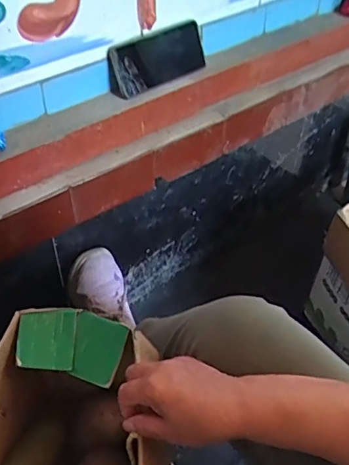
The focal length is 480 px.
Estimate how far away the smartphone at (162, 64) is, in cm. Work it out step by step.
Edge pixels: (108, 78), (201, 44)
Real span parallel to the image plane ≈ 14.9 cm
Span in pixels = √((201 - 108)² + (78 - 44)²) = 99 px
Depth = focal length · real span / span in pixels = 480 · 14.9 / 99 = 72.2 cm
